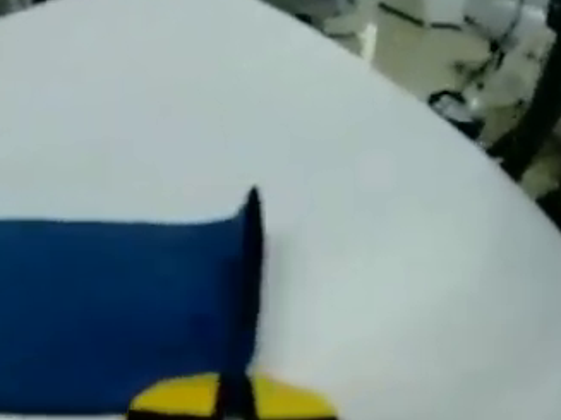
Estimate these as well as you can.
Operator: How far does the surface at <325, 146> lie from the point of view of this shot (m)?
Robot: Around 0.242 m.
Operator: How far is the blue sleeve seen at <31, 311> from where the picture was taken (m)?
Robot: Around 0.137 m.
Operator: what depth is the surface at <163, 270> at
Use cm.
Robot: Around 16.2 cm.
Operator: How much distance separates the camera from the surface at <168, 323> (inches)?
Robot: Around 5.6 in.
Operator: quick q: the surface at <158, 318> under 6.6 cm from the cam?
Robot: No.
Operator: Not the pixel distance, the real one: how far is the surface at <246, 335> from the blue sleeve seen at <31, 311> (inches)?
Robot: Around 4.1 in.
